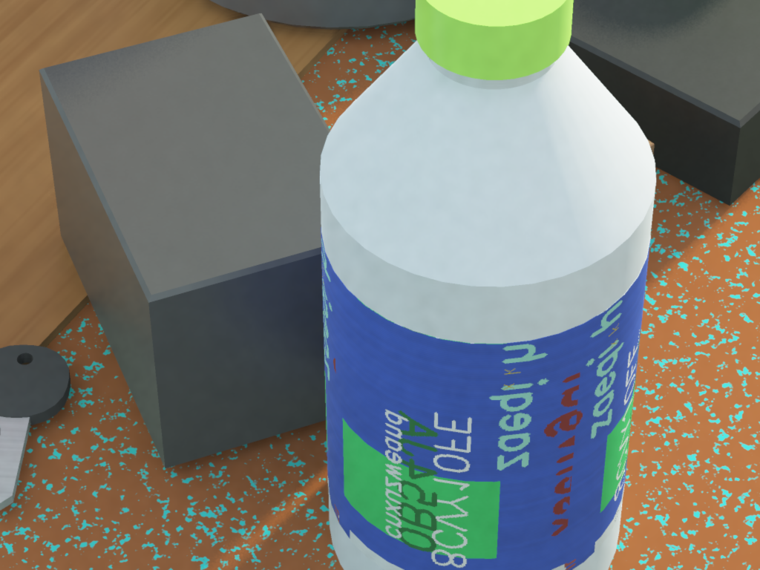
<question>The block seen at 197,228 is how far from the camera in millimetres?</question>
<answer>557 millimeters</answer>
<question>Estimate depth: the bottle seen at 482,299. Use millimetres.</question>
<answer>475 millimeters</answer>
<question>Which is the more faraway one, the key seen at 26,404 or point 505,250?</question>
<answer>The key seen at 26,404</answer>
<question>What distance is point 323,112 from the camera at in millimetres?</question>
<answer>678 millimeters</answer>
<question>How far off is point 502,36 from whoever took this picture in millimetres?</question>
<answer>453 millimeters</answer>
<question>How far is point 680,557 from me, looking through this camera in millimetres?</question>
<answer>568 millimeters</answer>
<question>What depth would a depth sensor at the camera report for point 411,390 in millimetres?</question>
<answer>499 millimeters</answer>
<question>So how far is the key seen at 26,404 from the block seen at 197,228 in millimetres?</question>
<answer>71 millimeters</answer>
